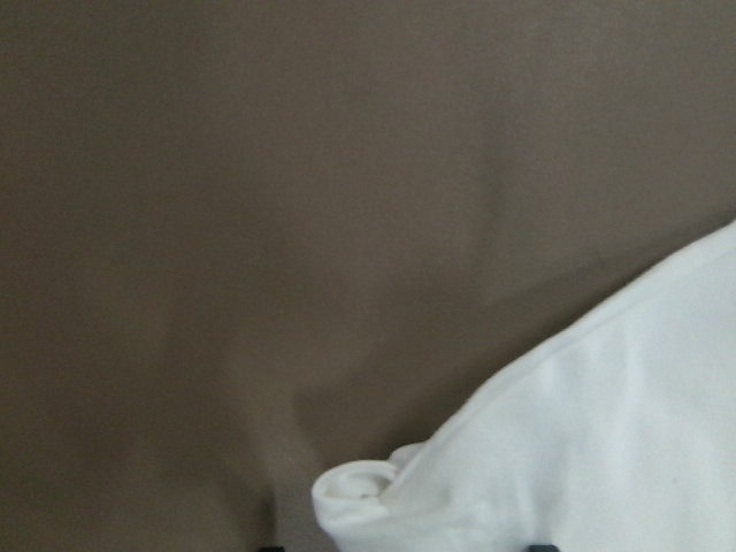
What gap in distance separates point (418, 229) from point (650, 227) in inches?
2.91

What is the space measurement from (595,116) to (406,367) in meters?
0.094

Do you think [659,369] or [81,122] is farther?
[659,369]

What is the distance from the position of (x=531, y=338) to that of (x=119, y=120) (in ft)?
0.432

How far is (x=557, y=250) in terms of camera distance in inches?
6.37

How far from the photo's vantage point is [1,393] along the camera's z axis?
140mm

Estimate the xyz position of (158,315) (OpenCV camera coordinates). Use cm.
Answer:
(-5.7, 1.0, 14.5)

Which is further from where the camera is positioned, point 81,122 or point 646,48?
point 646,48

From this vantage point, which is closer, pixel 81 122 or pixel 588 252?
pixel 81 122

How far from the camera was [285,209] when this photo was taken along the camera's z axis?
0.486 feet

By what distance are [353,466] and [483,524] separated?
3.9cm

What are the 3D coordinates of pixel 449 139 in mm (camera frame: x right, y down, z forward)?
(23, -40, 154)

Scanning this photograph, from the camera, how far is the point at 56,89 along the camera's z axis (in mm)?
136

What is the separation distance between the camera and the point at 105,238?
142mm

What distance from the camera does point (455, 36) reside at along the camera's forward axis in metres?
0.151

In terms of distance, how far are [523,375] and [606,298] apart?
0.040 metres

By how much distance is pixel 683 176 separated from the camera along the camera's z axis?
166 millimetres

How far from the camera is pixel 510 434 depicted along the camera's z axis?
146mm

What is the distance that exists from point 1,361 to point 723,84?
22.4cm

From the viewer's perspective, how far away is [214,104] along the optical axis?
0.143 metres

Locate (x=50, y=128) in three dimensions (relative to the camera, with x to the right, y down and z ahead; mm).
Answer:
(-82, -39, 137)
